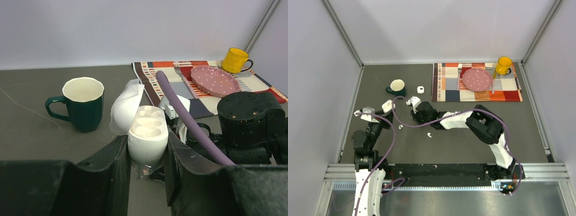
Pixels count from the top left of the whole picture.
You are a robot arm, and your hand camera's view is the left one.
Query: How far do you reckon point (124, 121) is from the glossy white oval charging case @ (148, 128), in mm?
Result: 16 mm
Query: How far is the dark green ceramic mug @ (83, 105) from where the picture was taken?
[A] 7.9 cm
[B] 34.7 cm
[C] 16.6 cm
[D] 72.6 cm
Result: B
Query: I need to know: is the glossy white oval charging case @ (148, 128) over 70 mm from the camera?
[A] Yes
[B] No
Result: A
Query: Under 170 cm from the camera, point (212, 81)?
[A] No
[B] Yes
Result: B
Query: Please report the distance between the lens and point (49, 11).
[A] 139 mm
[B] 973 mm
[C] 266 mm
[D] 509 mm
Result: D
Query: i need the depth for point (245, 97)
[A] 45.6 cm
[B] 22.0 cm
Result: B
